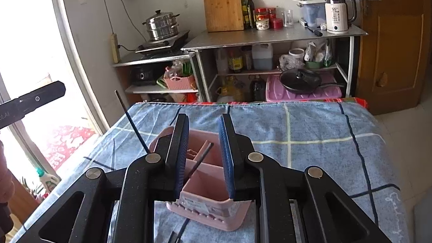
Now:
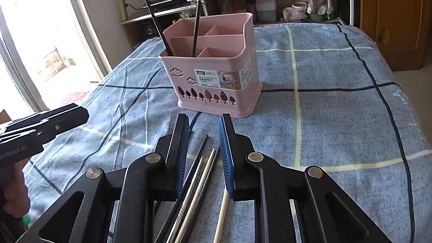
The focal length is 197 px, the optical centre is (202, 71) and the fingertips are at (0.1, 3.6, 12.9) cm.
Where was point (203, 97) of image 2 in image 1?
[191, 211]
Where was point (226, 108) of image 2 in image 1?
[214, 222]
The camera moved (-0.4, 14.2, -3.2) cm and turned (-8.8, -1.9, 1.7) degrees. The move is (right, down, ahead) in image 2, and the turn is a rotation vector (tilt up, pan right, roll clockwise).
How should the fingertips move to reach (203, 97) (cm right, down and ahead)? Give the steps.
Same point in image 1: (191, 211)
Lens distortion: too large to triangulate
Depth by eye ≈ 32.8 cm
Right of the camera ≈ 0.2 cm
Down from the camera ≈ 4.5 cm
Offset = (right, down, depth) − fingertips = (0.2, 4.5, 32.8) − (0.1, 3.6, 12.9) = (0.1, 0.9, 19.9) cm
Between the fingers? no
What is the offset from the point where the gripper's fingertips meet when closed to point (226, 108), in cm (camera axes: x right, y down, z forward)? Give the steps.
Same point in image 1: (214, 222)
Lens distortion: too large to triangulate
Depth by eye ≈ 30.9 cm
Right of the camera = (x − centre x) × depth / focal length = (226 − 202) × 30.9 / 197 = 3.8 cm
Down from the camera = (y − centre y) × depth / focal length = (108 − 71) × 30.9 / 197 = 5.8 cm
Offset = (right, down, depth) − fingertips = (3.8, 5.8, 30.9) − (0.1, 3.6, 12.9) = (3.7, 2.2, 18.0) cm
Between the fingers? no
